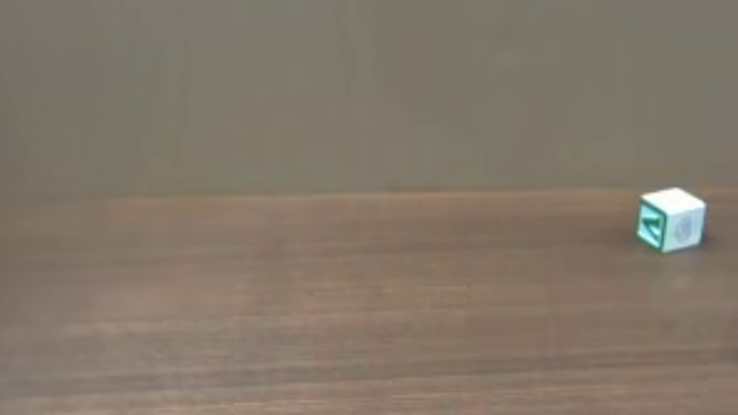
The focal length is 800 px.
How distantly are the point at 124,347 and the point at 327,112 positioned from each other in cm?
24.5

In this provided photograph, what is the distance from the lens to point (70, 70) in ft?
2.033

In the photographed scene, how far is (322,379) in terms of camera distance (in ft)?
1.343

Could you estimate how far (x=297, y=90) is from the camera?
1.997ft

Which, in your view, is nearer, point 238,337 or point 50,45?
point 238,337

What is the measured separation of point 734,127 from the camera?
589 mm

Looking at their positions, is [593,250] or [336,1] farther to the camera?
[336,1]

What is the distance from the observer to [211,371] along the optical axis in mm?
423

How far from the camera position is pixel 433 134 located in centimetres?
61.3

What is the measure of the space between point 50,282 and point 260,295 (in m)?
0.146

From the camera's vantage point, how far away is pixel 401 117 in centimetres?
60.9

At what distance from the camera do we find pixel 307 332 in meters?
0.453

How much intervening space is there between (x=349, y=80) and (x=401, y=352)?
244 millimetres

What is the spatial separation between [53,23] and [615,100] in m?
0.413

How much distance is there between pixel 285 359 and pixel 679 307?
0.226 m

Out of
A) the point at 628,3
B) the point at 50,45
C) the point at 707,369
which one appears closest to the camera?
the point at 707,369

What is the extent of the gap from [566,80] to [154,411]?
1.209 feet

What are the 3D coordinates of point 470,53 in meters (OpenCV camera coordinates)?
(0.073, -0.109, 0.585)

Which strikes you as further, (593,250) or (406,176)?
(406,176)

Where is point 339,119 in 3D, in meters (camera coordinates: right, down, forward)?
(-0.022, -0.064, 0.614)

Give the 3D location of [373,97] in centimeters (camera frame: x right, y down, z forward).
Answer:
(0.4, -8.0, 60.5)

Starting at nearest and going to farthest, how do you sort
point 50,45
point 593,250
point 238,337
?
point 238,337 → point 593,250 → point 50,45

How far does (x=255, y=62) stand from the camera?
0.603m
